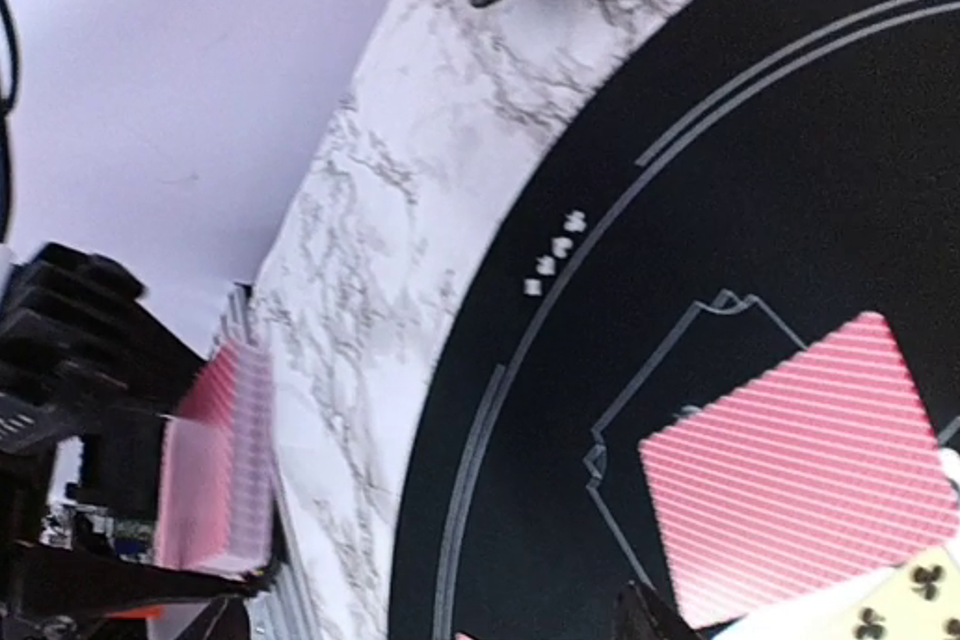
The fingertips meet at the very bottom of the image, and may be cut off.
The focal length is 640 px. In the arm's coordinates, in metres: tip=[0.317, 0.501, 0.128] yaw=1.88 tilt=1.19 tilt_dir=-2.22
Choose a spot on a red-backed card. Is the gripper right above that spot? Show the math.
Red-backed card: at (800, 484)
Going straight down, the gripper lands at: (759, 573)
Gap right in the picture ≈ 0.017 m
Gap up in the picture ≈ 0.023 m
Picture right, in the arm's axes = (cos(yaw), sin(yaw)) = (cos(1.88), sin(1.88)) = (-0.304, 0.953)
Picture up, in the arm's axes = (-sin(yaw), cos(yaw)) = (-0.953, -0.304)
Move = gap right × picture right + gap up × picture up = 0.017 × (-0.304, 0.953) + 0.023 × (-0.953, -0.304) = (-0.027, 0.009) m
New position = tip + move = (0.317, 0.501) + (-0.027, 0.009) = (0.290, 0.510) m
Distance to move = √((-0.027)² + 0.009²) = 0.028 m
Lined up (within 0.02 m)? 0.028 ≥ 0.02, so no
